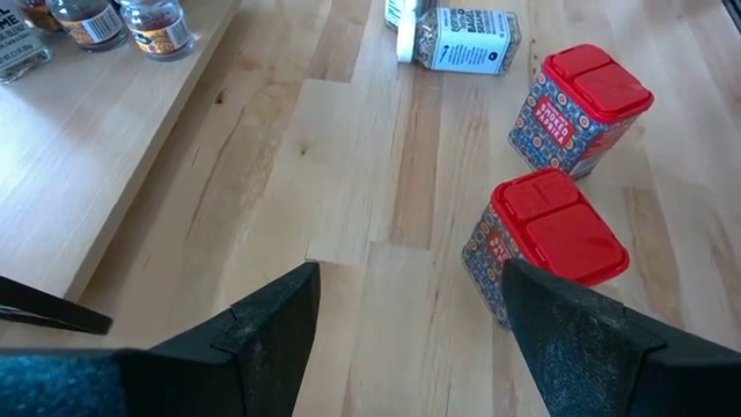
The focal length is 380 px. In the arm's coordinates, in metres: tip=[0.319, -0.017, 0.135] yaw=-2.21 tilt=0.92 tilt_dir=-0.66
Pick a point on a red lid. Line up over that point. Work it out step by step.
Red lid: at (570, 244)
Where the gripper would land: (385, 371)
Error right in the picture ~ 0.089 m
Error up in the picture ~ 0.044 m
Picture right, in the arm's axes = (cos(yaw), sin(yaw)) = (cos(-2.21), sin(-2.21)) = (-0.597, -0.803)
Picture up, in the arm's axes = (-sin(yaw), cos(yaw)) = (0.803, -0.597)
Move = error right * picture right + error up * picture up = 0.089 * (-0.597, -0.803) + 0.044 * (0.803, -0.597) = (-0.018, -0.098) m
Goal = tip + move = (0.319, -0.017) + (-0.018, -0.098) = (0.301, -0.115) m
Distance to move = sqrt((-0.018)**2 + (-0.098)**2) = 0.100 m
Lined up before the move (within 0.02 m)? 0.100 >= 0.02, so no
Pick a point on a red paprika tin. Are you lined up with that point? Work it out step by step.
Red paprika tin: at (587, 100)
Where the gripper would land: (385, 371)
Error right in the picture ~ 0.130 m
Error up in the picture ~ 0.147 m
Picture right, in the arm's axes = (cos(yaw), sin(yaw)) = (cos(-2.21), sin(-2.21)) = (-0.597, -0.803)
Picture up, in the arm's axes = (-sin(yaw), cos(yaw)) = (0.803, -0.597)
Move = error right * picture right + error up * picture up = 0.130 * (-0.597, -0.803) + 0.147 * (0.803, -0.597) = (0.040, -0.192) m
Goal = tip + move = (0.319, -0.017) + (0.040, -0.192) = (0.359, -0.209) m
Distance to move = sqrt(0.040**2 + (-0.192)**2) = 0.196 m
Lined up (within 0.02 m)? 0.196 >= 0.02, so no
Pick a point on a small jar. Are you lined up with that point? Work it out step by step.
Small jar: at (153, 16)
Where the gripper would land: (385, 371)
Error right in the picture ~ -0.170 m
Error up in the picture ~ 0.225 m
Picture right, in the arm's axes = (cos(yaw), sin(yaw)) = (cos(-2.21), sin(-2.21)) = (-0.597, -0.803)
Picture up, in the arm's axes = (-sin(yaw), cos(yaw)) = (0.803, -0.597)
Move = error right * picture right + error up * picture up = -0.170 * (-0.597, -0.803) + 0.225 * (0.803, -0.597) = (0.282, 0.002) m
Goal = tip + move = (0.319, -0.017) + (0.282, 0.002) = (0.601, -0.015) m
Distance to move = sqrt(0.282**2 + 0.002**2) = 0.282 m
Lined up (within 0.02 m)? 0.282 >= 0.02, so no
